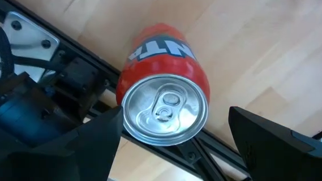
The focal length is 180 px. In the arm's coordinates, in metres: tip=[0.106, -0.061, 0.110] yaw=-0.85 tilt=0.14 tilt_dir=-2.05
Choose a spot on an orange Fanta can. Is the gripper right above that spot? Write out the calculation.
Orange Fanta can: pixel (163, 105)
Spot straight below the gripper: (174, 109)
Gap right in the image ≈ -0.007 m
Gap up in the image ≈ 0.003 m
Image right, in the arm's axes = (cos(yaw), sin(yaw)) = (cos(-0.85), sin(-0.85)) = (0.660, -0.751)
Image up, in the arm's axes = (-sin(yaw), cos(yaw)) = (0.751, 0.660)
Move = gap right * image right + gap up * image up = -0.007 * (0.660, -0.751) + 0.003 * (0.751, 0.660) = (-0.002, 0.007) m
Target = tip + move = (0.106, -0.061) + (-0.002, 0.007) = (0.104, -0.054) m
Distance to move = sqrt((-0.002)^2 + 0.007^2) = 0.007 m
Lined up (within 0.02 m)? 0.007 < 0.02, so yes
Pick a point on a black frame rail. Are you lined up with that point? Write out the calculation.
Black frame rail: pixel (61, 40)
Spot straight below the gripper: (174, 109)
Gap right in the image ≈ -0.108 m
Gap up in the image ≈ 0.018 m
Image right, in the arm's axes = (cos(yaw), sin(yaw)) = (cos(-0.85), sin(-0.85)) = (0.660, -0.751)
Image up, in the arm's axes = (-sin(yaw), cos(yaw)) = (0.751, 0.660)
Move = gap right * image right + gap up * image up = -0.108 * (0.660, -0.751) + 0.018 * (0.751, 0.660) = (-0.058, 0.093) m
Target = tip + move = (0.106, -0.061) + (-0.058, 0.093) = (0.048, 0.032) m
Distance to move = sqrt((-0.058)^2 + 0.093^2) = 0.110 m
Lined up (within 0.02 m)? 0.110 >= 0.02, so no
